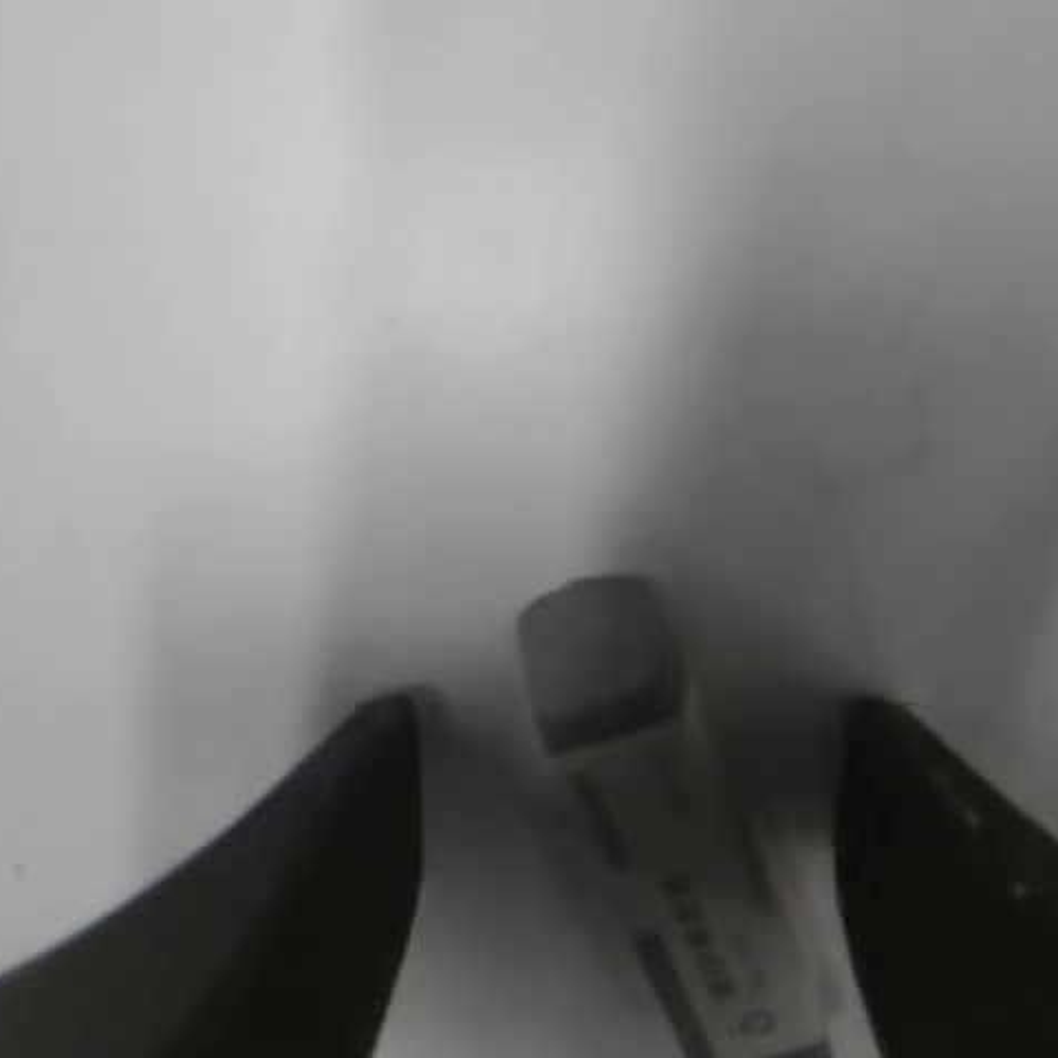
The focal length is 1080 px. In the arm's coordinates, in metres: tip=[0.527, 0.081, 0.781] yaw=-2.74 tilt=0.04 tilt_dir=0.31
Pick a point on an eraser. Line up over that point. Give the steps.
Eraser: at (635, 772)
Going straight down, the gripper lands at: (627, 811)
Offset right in the image ≈ 0.001 m
Offset up in the image ≈ 0.005 m
Image right, in the arm's axes = (cos(yaw), sin(yaw)) = (cos(-2.74), sin(-2.74)) = (-0.920, -0.391)
Image up, in the arm's axes = (-sin(yaw), cos(yaw)) = (0.391, -0.920)
Move = offset right × image right + offset up × image up = 0.001 × (-0.920, -0.391) + 0.005 × (0.391, -0.920) = (0.001, -0.005) m
Goal = tip + move = (0.527, 0.081) + (0.001, -0.005) = (0.528, 0.076) m
Distance to move = √(0.001² + (-0.005)²) = 0.005 m
Lined up before moving (within 0.02 m)? 0.005 < 0.02, so yes
